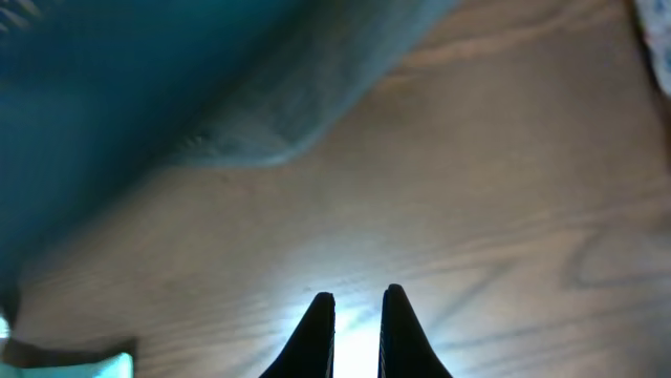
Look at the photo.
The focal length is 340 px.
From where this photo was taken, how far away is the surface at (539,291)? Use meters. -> 0.296 meters
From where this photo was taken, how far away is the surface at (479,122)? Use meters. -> 0.302 meters
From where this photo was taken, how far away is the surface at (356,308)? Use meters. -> 0.295 meters
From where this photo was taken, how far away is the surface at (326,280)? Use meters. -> 0.296 meters
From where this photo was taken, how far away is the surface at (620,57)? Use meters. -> 0.306 meters
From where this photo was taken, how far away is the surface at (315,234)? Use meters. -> 0.297 meters
